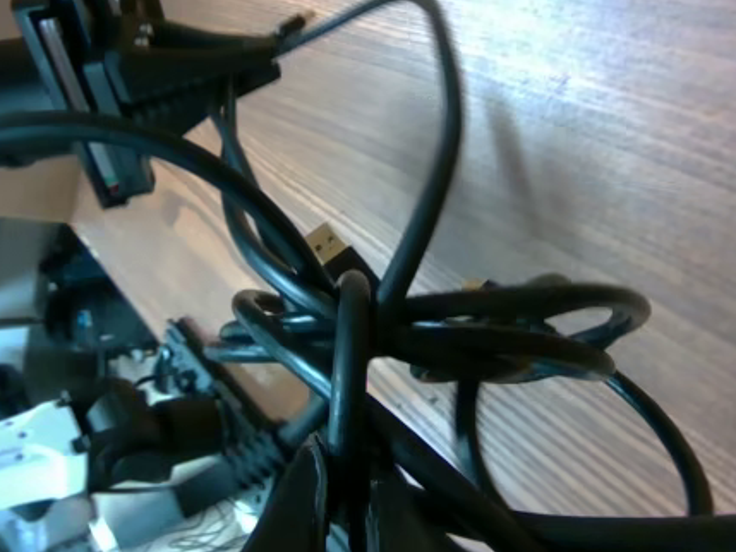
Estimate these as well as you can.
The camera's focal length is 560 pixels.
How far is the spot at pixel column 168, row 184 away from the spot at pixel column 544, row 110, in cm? 47
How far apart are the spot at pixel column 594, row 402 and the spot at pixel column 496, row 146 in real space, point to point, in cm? 17
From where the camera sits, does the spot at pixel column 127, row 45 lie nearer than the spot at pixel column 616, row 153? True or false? True
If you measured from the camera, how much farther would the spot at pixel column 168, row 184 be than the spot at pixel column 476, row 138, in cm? 29
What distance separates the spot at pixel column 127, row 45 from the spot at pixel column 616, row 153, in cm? 26
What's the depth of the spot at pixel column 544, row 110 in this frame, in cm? 34
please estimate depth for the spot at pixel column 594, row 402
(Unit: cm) 32
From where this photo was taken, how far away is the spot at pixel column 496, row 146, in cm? 36
